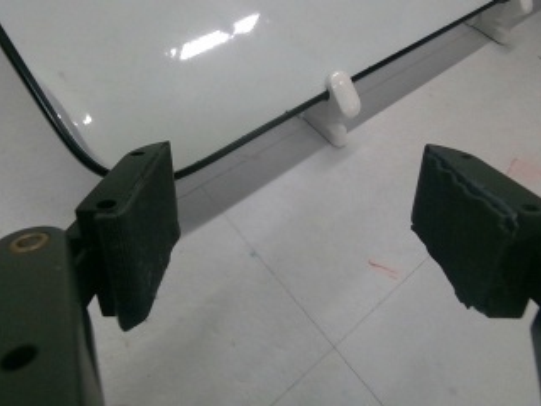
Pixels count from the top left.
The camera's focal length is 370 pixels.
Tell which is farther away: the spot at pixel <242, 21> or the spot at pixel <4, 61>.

The spot at pixel <4, 61>

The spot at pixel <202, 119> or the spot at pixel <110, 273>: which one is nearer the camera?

The spot at pixel <110, 273>

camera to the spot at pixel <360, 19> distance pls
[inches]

7.1 in

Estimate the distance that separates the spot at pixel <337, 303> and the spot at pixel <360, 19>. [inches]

5.4 in

